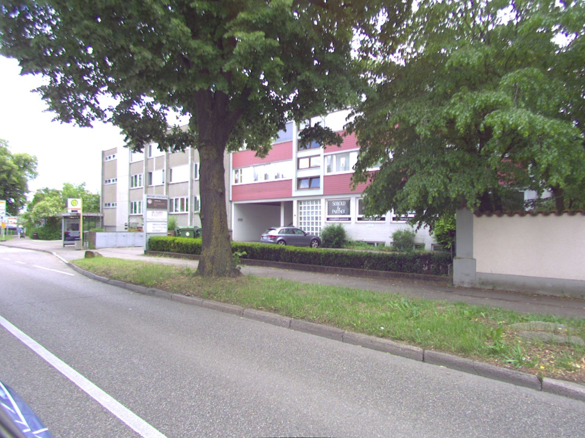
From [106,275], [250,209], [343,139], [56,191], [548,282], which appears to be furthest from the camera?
[56,191]

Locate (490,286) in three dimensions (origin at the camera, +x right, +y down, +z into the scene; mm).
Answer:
(4541, 1511, 8284)

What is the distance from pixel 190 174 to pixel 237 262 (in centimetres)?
2925

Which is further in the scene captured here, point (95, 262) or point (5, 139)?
point (5, 139)

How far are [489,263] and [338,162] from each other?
62.0ft

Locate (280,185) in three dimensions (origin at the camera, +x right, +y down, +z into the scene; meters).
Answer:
(-0.99, -2.66, 29.83)

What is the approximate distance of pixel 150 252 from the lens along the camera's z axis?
19.2 m

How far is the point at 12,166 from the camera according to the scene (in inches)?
2146

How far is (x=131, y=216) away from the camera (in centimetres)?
4644

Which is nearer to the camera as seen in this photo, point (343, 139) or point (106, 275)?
point (343, 139)

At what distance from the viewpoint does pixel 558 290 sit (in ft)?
24.4

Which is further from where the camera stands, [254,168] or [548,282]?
[254,168]

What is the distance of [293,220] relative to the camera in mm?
28924

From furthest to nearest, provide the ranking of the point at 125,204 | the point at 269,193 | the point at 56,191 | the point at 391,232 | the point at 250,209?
the point at 56,191 → the point at 125,204 → the point at 250,209 → the point at 269,193 → the point at 391,232

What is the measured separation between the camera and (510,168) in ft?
25.1

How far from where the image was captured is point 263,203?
3196 cm

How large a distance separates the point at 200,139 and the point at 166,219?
12469 mm

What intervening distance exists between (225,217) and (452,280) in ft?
19.1

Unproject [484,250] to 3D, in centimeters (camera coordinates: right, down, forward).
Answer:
(447, 71, 839)

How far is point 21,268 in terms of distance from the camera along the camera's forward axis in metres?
15.0

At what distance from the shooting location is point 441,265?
31.0 ft

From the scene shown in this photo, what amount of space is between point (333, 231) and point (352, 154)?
210 inches

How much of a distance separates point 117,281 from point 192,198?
27.5m
